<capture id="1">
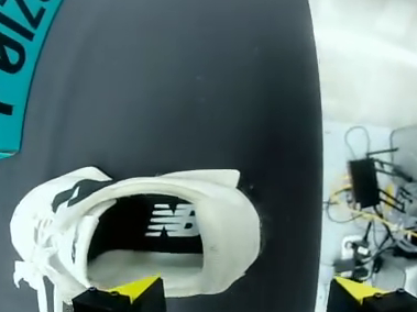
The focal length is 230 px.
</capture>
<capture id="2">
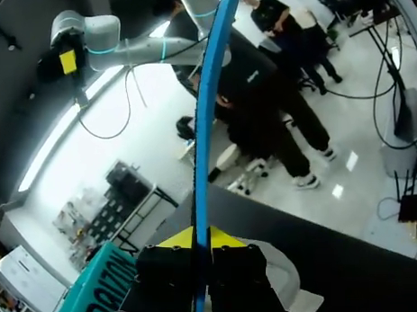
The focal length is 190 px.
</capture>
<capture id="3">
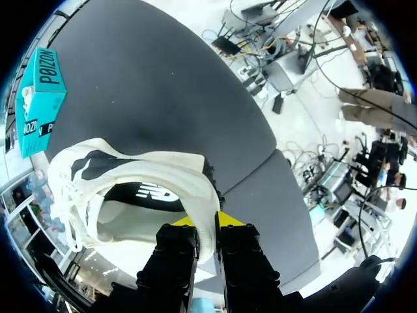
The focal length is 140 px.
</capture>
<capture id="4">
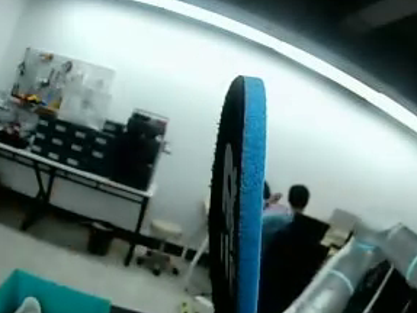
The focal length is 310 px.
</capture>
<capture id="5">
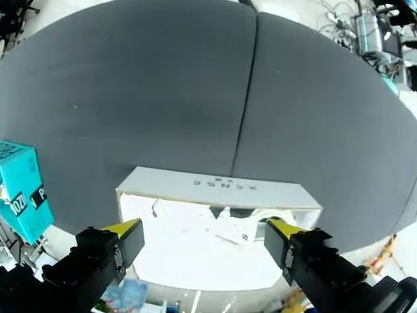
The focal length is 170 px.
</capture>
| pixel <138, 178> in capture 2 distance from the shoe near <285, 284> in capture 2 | 260.3 cm |
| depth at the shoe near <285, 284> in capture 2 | 12.4 cm |
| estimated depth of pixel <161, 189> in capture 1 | 14.0 cm |
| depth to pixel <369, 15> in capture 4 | 226.4 cm |
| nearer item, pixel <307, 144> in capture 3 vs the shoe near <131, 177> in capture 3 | the shoe near <131, 177> in capture 3 |
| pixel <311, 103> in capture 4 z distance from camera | 326.6 cm |
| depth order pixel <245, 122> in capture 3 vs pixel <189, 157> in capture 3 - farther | pixel <245, 122> in capture 3 |
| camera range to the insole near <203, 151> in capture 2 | 9.0 cm |
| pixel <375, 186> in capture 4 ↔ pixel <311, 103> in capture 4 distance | 133.8 cm |
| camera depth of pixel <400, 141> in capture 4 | 342.8 cm |
